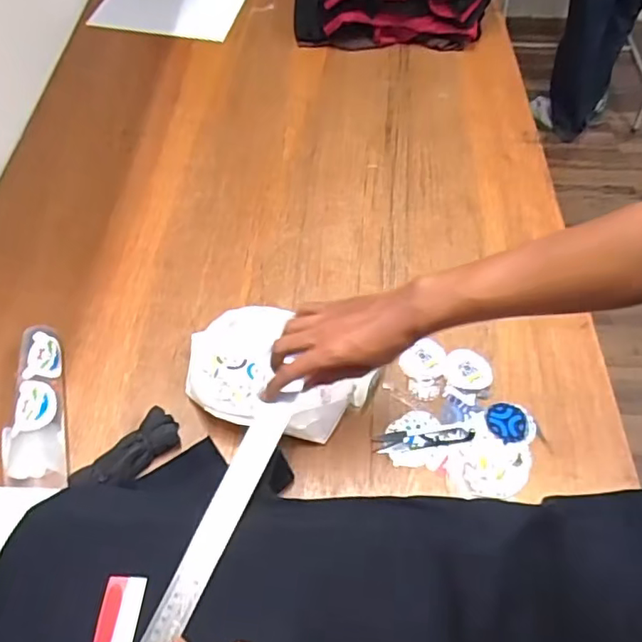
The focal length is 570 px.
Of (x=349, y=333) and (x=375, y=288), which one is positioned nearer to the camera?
(x=349, y=333)

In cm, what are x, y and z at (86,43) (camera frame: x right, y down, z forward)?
(-45.4, -53.8, 109.7)

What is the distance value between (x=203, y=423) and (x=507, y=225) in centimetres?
55.4

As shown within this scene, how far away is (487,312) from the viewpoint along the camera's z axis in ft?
1.65

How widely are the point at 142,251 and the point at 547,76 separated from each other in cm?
225.8

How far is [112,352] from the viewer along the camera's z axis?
2.410 ft

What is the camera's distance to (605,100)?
226.1cm

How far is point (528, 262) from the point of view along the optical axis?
477mm

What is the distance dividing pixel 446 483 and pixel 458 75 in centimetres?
81.7

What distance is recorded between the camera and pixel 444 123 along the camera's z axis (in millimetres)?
1010

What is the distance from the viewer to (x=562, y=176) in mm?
2058

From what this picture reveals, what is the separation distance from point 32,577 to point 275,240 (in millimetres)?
519

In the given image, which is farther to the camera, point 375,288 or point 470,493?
point 375,288

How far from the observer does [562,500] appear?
62.2cm

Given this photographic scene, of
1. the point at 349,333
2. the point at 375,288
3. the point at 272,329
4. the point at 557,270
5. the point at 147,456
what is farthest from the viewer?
the point at 375,288

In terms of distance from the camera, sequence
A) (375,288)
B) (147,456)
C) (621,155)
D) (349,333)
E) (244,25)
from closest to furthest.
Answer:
1. (349,333)
2. (147,456)
3. (375,288)
4. (244,25)
5. (621,155)

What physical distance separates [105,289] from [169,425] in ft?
0.84

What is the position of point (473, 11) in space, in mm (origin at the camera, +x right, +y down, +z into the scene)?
(295, -597, 1096)

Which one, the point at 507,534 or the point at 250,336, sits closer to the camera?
the point at 507,534

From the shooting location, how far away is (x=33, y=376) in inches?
26.13

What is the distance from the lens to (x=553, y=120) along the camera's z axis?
2194mm

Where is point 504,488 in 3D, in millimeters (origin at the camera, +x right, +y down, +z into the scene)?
(208, 189, 641)

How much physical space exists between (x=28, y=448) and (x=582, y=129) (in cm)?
233.2
